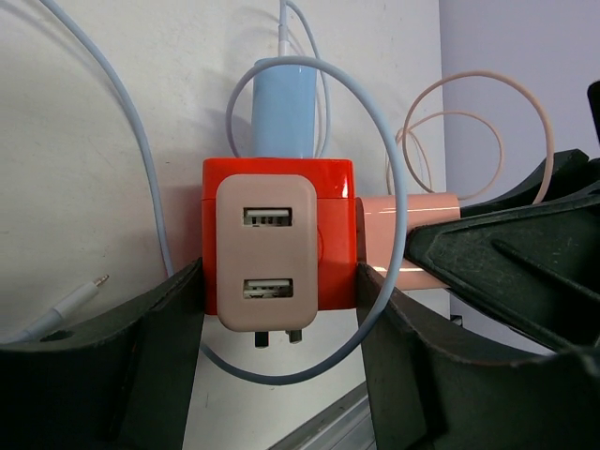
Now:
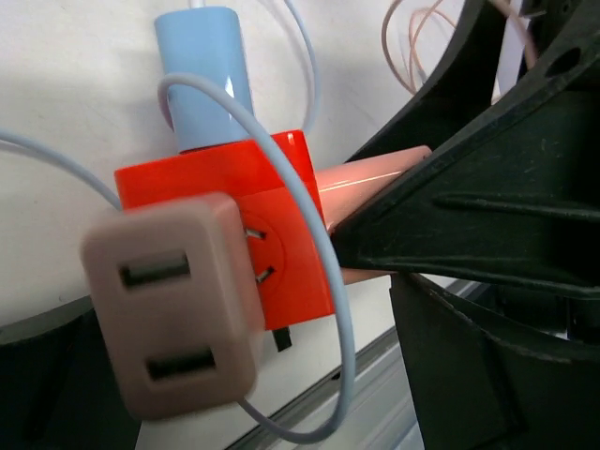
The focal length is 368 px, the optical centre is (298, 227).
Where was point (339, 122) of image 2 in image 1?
hidden
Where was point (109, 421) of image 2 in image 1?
on the gripper
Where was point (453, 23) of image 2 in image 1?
[418, 127]
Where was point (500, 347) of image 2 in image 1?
on the gripper
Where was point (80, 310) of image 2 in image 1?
on the gripper
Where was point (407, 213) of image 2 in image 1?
moved
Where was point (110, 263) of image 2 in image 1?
moved
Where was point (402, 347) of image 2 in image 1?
on the gripper
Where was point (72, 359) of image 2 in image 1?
on the gripper
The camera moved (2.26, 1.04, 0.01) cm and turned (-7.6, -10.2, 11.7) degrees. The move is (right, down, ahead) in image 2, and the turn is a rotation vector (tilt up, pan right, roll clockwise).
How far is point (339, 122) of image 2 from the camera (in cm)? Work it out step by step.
Match in image 1: hidden, so can't triangulate
Estimated depth ≈ 26.5 cm
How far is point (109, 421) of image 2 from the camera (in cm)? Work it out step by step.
Match in image 1: it moves with the camera, so can't triangulate
Estimated depth ≈ 9.6 cm
